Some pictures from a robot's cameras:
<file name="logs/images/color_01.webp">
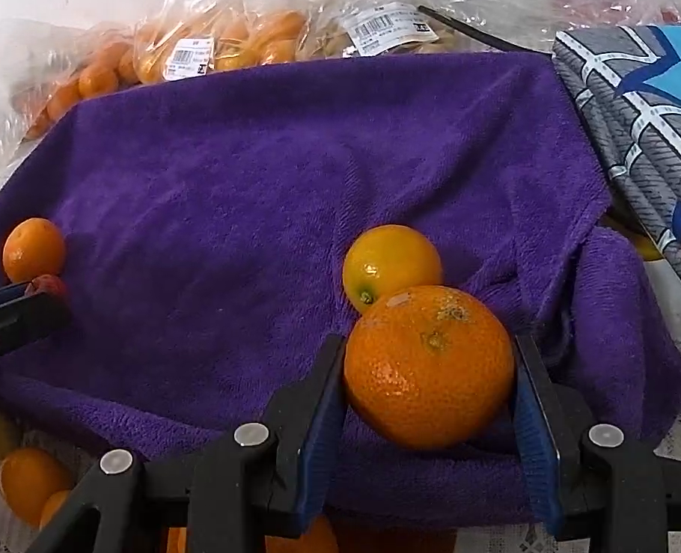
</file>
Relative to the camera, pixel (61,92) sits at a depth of 34.0 cm.
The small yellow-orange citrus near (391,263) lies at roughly 14.3 cm from the camera.
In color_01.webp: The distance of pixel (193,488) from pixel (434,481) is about 5.4 cm.
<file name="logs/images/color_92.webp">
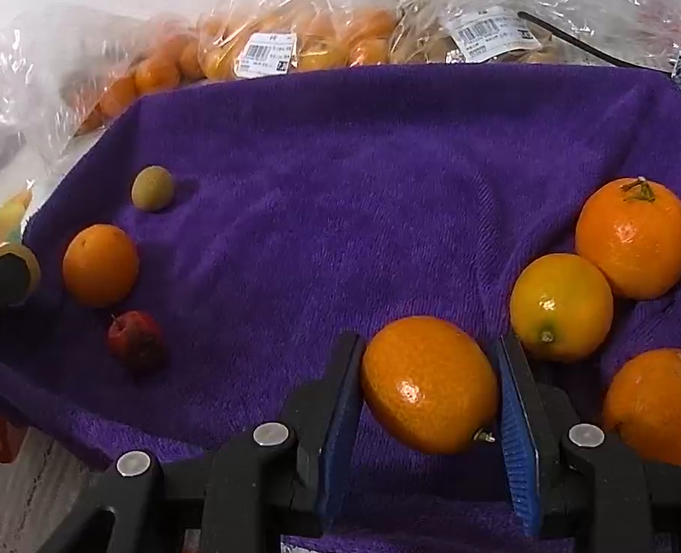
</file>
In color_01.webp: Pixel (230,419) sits 15.3 cm from the camera.
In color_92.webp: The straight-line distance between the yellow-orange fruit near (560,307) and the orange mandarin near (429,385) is 4.9 cm.
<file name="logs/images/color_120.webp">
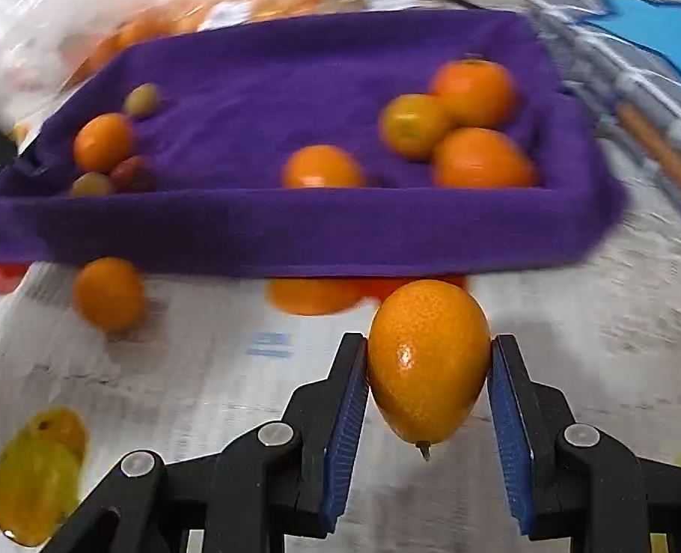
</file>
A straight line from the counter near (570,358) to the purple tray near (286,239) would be 11.5 cm long.
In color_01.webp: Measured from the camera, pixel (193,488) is 7.0 cm away.
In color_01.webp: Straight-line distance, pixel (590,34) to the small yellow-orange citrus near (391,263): 15.4 cm.
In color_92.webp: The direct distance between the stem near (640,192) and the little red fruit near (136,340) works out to 18.9 cm.
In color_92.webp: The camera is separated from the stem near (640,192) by 12.5 cm.
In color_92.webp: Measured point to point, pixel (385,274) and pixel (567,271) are 7.3 cm apart.
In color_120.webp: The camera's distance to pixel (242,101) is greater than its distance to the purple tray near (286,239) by 11.3 cm.
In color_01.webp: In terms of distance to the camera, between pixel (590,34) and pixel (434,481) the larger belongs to pixel (590,34).
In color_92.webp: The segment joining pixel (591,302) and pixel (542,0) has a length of 21.6 cm.
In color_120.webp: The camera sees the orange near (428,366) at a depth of 10.4 cm.
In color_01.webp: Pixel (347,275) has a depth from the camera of 15.0 cm.
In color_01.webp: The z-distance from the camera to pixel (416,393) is 9.6 cm.
